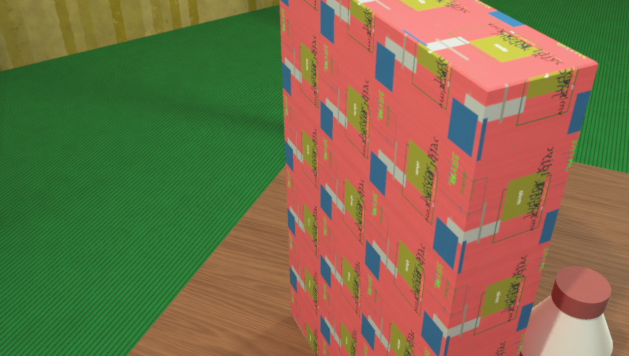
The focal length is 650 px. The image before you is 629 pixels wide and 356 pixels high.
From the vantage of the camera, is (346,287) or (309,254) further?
(309,254)

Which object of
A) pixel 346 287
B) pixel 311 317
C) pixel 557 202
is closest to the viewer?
pixel 557 202

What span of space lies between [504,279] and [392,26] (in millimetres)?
125

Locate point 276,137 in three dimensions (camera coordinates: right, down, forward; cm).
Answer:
(-14.0, -14.8, 237.2)

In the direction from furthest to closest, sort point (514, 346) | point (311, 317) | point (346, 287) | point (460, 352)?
point (311, 317), point (346, 287), point (514, 346), point (460, 352)

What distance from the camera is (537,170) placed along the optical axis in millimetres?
262

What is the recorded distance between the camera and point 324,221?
409mm

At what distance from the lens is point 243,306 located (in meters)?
0.545

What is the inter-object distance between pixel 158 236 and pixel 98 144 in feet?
1.958

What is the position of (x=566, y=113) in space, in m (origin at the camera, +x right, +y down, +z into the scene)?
(0.097, -0.025, 0.250)

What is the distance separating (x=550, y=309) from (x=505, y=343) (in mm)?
69

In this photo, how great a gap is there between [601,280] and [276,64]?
258.0cm

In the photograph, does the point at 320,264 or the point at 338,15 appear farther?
the point at 320,264

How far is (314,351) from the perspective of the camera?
502 mm

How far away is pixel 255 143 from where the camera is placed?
234.0cm

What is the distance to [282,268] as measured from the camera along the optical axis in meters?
0.582

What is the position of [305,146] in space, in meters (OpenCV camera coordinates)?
(-0.005, -0.020, 0.405)

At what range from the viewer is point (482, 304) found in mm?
298

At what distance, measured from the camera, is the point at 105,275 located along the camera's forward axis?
1.788 metres

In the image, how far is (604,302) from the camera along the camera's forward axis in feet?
1.184

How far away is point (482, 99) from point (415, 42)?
4.5cm

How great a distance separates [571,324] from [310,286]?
180 mm

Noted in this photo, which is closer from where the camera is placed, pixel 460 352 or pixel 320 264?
pixel 460 352
